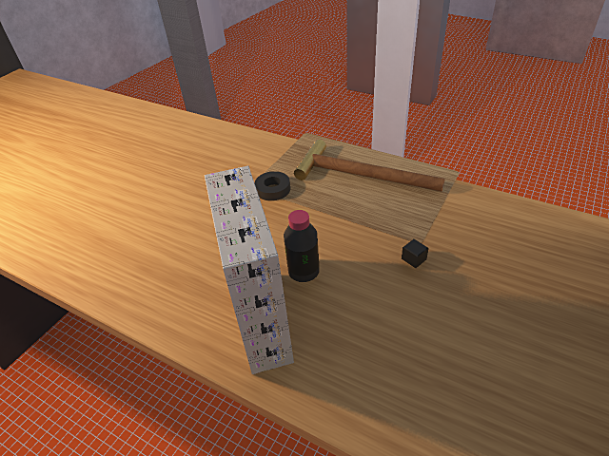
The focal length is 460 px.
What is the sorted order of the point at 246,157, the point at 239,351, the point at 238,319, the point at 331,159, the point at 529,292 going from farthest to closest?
the point at 246,157, the point at 331,159, the point at 529,292, the point at 239,351, the point at 238,319

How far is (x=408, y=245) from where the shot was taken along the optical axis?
731 mm

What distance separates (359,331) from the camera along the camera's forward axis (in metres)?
0.66

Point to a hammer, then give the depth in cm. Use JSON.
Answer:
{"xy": [363, 169], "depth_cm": 89.7}

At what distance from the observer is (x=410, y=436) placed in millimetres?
547

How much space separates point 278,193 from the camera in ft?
2.85

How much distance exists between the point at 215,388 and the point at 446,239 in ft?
1.43

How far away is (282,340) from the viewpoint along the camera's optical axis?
58.4 centimetres

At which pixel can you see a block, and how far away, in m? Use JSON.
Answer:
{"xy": [414, 253], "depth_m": 0.719}

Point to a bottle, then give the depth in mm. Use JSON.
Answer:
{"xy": [302, 247], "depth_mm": 675}

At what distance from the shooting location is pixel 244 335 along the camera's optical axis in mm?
556

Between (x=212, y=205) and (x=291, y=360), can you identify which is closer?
(x=212, y=205)

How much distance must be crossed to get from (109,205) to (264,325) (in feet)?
1.65

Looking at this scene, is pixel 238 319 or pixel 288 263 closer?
pixel 238 319

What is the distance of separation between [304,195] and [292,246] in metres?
0.23

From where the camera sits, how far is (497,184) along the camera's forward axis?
226.2cm

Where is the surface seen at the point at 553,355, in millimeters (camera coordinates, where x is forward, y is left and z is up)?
(611, -328, -169)

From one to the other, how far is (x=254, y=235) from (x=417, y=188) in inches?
18.36

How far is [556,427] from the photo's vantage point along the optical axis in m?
0.54

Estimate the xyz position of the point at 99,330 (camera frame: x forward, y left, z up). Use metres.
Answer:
(1.780, 0.787, -0.392)
